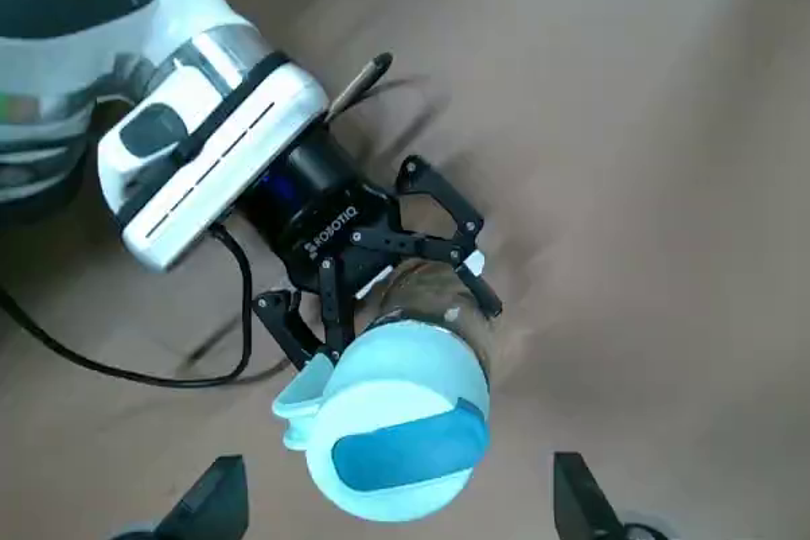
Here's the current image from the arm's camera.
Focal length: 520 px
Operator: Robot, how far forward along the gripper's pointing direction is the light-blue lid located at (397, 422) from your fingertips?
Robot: 2.2 centimeters
